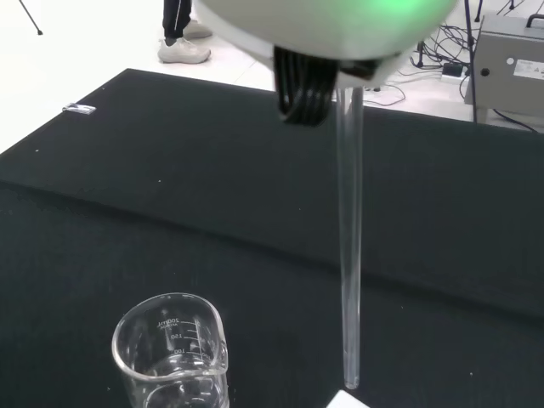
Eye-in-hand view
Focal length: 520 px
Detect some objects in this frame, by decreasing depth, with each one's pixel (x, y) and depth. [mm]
- white object: [183, 51], 2731 mm
- white object: [445, 78], 2571 mm
- gray metal box: [509, 55], 2010 mm
- white object: [82, 109], 774 mm
- clear glass beaker: [169, 350], 380 mm

